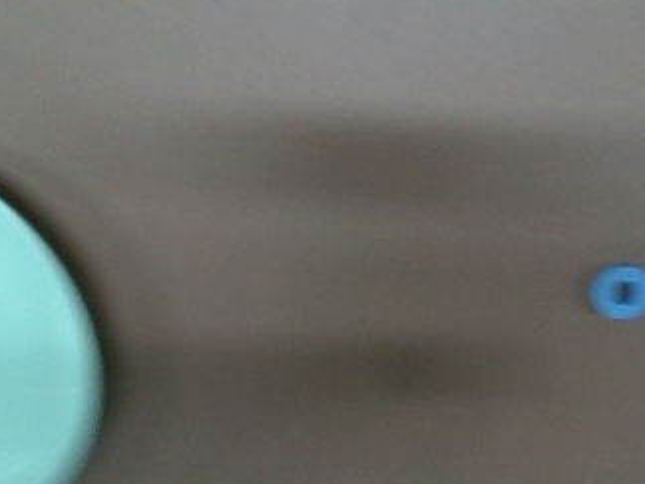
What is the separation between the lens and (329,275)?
34.9cm

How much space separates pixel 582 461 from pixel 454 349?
0.284 ft

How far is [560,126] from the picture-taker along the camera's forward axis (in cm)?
32.5

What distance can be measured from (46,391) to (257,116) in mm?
165

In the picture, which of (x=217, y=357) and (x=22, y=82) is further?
(x=217, y=357)

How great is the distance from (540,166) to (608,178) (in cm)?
2.9

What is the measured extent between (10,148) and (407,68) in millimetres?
175

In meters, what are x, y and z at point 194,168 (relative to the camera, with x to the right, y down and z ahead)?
(-0.056, -0.031, 0.342)

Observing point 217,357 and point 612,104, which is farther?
point 217,357

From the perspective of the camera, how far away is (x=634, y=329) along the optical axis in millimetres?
344

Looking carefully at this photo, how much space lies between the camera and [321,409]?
36.6cm

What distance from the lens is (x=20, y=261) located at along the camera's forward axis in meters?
0.351

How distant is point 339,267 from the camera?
13.70 inches

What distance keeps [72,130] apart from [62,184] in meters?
0.025

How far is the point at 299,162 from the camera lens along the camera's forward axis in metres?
0.337

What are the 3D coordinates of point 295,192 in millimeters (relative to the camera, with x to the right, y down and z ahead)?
(-11, -21, 341)

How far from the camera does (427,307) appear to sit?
349mm

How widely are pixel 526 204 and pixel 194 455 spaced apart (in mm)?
200

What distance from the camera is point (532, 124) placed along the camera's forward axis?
32.6 centimetres

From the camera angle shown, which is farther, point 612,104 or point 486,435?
point 486,435

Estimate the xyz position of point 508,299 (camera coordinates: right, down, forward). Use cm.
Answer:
(8.4, 2.6, 34.5)
